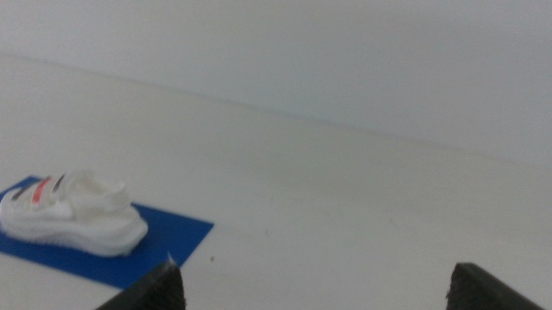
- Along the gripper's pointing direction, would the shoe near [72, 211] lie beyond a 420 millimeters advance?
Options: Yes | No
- No
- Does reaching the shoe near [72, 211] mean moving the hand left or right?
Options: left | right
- left
